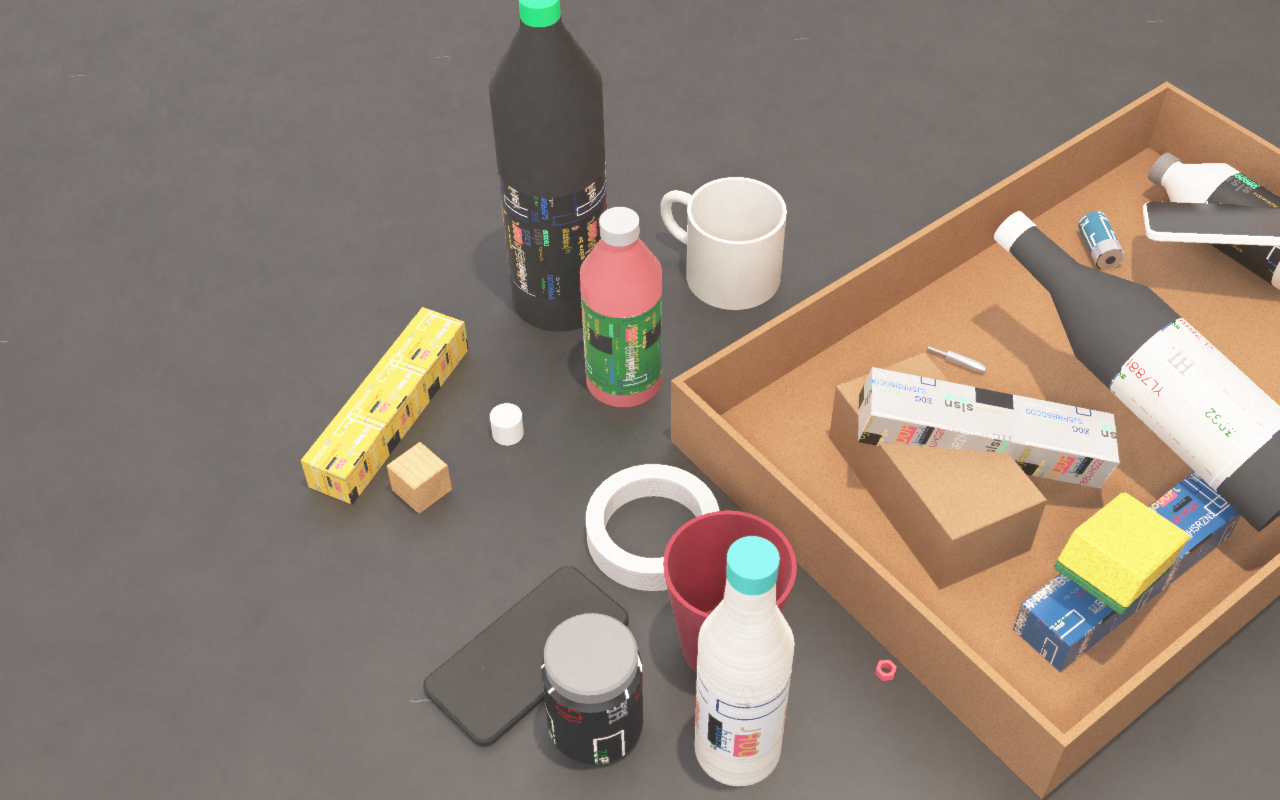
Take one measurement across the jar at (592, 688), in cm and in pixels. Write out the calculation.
Real size ≈ 6.4 cm
Endpoints: (544, 690), (642, 686)
Size in pixels = √((642 - 544)² + (690 - 686)²) = 98 px
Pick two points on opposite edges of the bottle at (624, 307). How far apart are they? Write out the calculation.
Real size ≈ 6.2 cm
Endpoints: (582, 307), (661, 307)
Size in pixels = 661 - 582 = 79 px
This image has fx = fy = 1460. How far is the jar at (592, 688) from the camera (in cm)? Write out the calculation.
Depth = focal length × real size / size in pixels = 1460 × 6.4 / 98 = 95.3 cm
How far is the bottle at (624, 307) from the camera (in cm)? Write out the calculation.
Depth = focal length × real size / size in pixels = 1460 × 6.2 / 79 = 114.6 cm
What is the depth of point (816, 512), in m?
1.055
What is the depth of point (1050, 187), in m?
1.342
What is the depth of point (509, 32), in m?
1.565
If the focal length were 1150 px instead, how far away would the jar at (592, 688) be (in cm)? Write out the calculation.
Depth = focal length × real size / size in pixels = 1150 × 6.4 / 98 = 75.1 cm
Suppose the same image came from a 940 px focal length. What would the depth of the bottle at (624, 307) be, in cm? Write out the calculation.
Depth = focal length × real size / size in pixels = 940 × 6.2 / 79 = 73.8 cm
